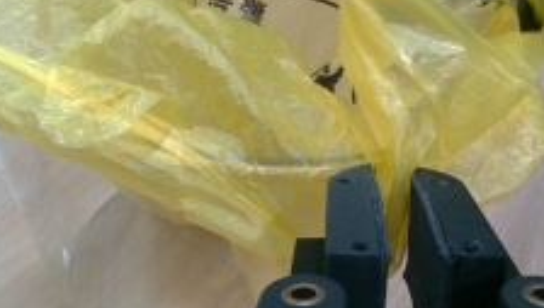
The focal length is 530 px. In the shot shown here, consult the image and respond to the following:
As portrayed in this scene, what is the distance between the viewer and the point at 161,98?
12.6 centimetres

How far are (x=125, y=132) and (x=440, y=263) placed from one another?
7.4 cm

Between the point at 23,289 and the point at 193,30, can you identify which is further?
the point at 23,289

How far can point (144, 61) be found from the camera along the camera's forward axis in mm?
132

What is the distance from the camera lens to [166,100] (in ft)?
0.424

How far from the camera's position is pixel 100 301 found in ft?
0.815

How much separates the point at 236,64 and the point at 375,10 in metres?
0.039

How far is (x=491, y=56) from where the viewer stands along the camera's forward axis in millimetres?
138

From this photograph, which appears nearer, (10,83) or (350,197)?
(350,197)

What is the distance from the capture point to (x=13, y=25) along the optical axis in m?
0.139

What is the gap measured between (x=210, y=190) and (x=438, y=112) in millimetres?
57

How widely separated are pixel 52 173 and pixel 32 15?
6.83 inches

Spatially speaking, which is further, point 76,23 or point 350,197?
point 76,23

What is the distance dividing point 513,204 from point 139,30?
0.275 m

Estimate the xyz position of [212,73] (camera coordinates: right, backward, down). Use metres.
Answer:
(-0.013, -0.129, -0.019)

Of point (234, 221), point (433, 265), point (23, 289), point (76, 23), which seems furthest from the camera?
point (23, 289)

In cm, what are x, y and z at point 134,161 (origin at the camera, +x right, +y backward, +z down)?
(-2.9, -11.9, 0.2)

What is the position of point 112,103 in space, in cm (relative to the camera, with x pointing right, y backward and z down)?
(-3.5, -12.4, -1.1)

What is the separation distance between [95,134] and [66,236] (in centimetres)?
17.2

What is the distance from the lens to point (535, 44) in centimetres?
16.3

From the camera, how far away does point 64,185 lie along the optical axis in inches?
11.62

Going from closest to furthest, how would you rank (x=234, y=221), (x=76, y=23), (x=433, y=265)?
(x=433, y=265) → (x=234, y=221) → (x=76, y=23)

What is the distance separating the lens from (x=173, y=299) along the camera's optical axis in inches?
9.96
